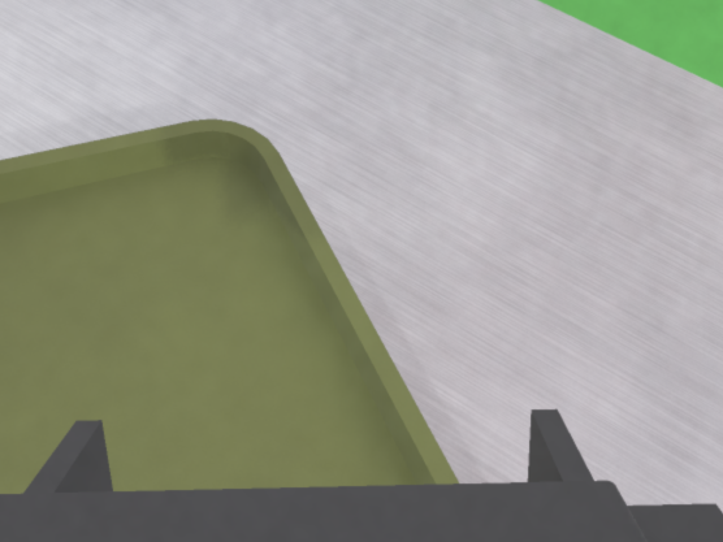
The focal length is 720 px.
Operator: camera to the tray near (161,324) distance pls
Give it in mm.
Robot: It's 252 mm away.
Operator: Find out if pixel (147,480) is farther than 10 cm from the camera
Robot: yes
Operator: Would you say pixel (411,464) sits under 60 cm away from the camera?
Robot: yes
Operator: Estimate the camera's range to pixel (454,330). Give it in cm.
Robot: Roughly 27 cm.
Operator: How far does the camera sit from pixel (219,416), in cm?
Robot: The depth is 24 cm.
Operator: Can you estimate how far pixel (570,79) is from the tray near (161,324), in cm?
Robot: I get 25 cm.
